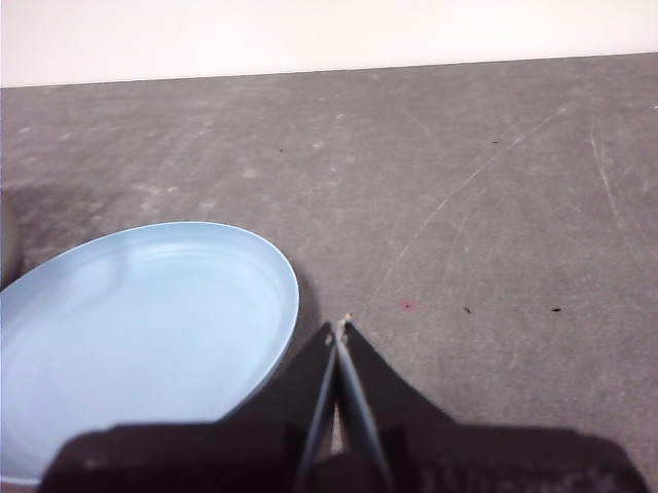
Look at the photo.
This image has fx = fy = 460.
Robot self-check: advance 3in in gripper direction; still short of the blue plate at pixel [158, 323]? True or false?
true

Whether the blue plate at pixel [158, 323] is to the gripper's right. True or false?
false

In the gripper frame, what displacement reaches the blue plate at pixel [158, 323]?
left by 4.5in, then down by 3.3in, then forward by 5.8in

